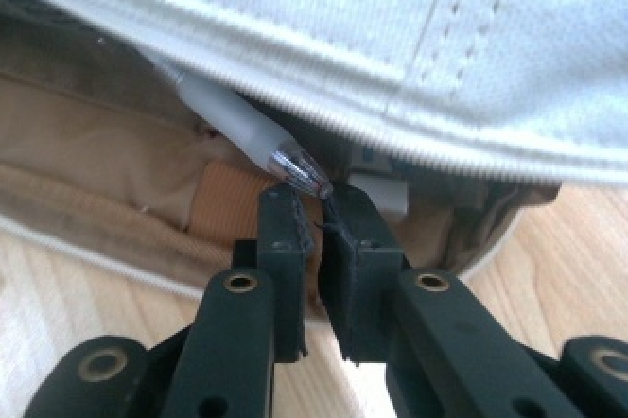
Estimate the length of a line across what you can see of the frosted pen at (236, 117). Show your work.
Actual size ≈ 1.1 cm
Endpoints: (223, 133), (249, 104)
Size in pixels = √((249 - 223)² + (133 - 104)²) = 39 px
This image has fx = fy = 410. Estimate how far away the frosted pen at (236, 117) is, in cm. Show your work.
Distance from the camera = focal length · actual size / size in pixels = 410 · 1.1 / 39 = 11.6 cm
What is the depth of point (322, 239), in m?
0.104
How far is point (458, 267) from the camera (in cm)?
11.7
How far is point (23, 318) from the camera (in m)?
0.125
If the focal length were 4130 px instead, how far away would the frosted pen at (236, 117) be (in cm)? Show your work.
Distance from the camera = focal length · actual size / size in pixels = 4130 · 1.1 / 39 = 116.5 cm
